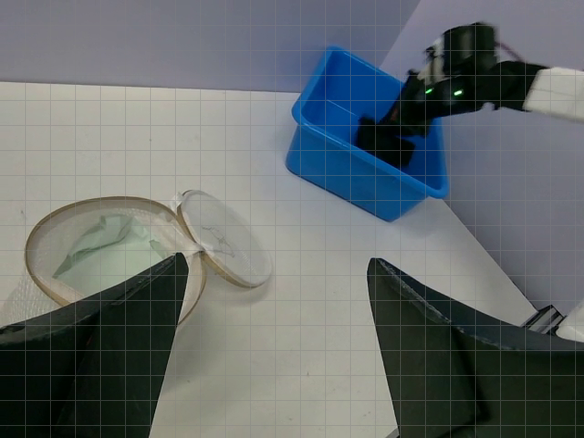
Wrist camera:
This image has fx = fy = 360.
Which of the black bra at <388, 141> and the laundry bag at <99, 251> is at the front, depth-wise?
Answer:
The laundry bag
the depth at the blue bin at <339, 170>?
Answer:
63.9cm
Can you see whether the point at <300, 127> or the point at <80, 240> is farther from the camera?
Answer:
The point at <300, 127>
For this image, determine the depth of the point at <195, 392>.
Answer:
39.2cm
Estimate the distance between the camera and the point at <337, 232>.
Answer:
64.1cm
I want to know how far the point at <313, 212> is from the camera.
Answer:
64.8cm
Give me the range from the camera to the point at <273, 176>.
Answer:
66.7cm
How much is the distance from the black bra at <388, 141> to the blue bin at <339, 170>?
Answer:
12.9cm
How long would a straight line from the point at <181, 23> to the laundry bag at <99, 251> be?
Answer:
46.4cm
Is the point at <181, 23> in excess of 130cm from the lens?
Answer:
No
